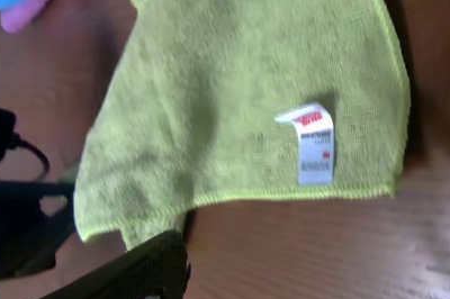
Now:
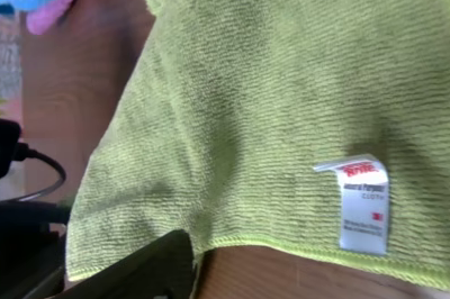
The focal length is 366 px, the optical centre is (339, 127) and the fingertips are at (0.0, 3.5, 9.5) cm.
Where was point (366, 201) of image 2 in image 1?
[318, 146]
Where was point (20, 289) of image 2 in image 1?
[21, 258]
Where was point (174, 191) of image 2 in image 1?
[159, 156]
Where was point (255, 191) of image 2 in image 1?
[230, 153]
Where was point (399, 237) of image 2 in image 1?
[341, 168]
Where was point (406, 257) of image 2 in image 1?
[346, 181]
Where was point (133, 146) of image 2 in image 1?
[123, 122]
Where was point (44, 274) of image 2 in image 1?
[44, 245]
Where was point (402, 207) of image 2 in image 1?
[343, 146]
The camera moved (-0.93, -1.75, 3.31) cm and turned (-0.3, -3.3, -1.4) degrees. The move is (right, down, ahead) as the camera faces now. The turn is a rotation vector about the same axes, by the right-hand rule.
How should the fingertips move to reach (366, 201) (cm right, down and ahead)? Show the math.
Same point in image 1: (318, 146)
Lens distortion: small
With the camera's turn undone = (318, 146) rotated by (0.3, 3.3, 1.4) degrees = (339, 144)
Shift in y = 144 - 201 = -57 px
Pixels from centre = 144 - 127 = 17 px
Depth = (focal length * move down - pixels from centre * move ahead) / shift = (366 * (-1.75) - 17 * 3.31) / (-57) = (-640.5 - 56.27) / (-57) = -696.77 / (-57) = 12.2 cm
Right of the camera = (x - centre x) * depth / focal length = (366 - 339) * 12.2 / 366 = 0.9 cm
Down from the camera = (y - centre y) * depth / focal length = (201 - 127) * 12.2 / 366 = 2.5 cm
Offset = (right, down, depth) - fingertips = (0.9, 2.5, 12.2) - (0.0, 3.5, 9.5) = (0.9, -1.0, 2.7) cm
Would the fingertips close on that exact spot? no
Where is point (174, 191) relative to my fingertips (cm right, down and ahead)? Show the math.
Same point in image 1: (159, 156)
Lens distortion: small
With the camera's turn undone = (159, 156) rotated by (0.3, 3.3, 1.4) degrees = (184, 149)
Shift in y = 149 - 191 = -42 px
Pixels from centre = 149 - 127 = 22 px
Depth = (focal length * move down - pixels from centre * move ahead) / shift = (366 * (-1.75) - 22 * 3.31) / (-42) = (-640.5 - 72.82) / (-42) = -713.32 / (-42) = 17.0 cm
Right of the camera = (x - centre x) * depth / focal length = (174 - 339) * 17.0 / 366 = -7.7 cm
Down from the camera = (y - centre y) * depth / focal length = (191 - 127) * 17.0 / 366 = 3.0 cm
Offset = (right, down, depth) - fingertips = (-7.7, 3.0, 17.0) - (0.0, 3.5, 9.5) = (-7.7, -0.5, 7.5) cm
Would the fingertips close on that exact spot? no
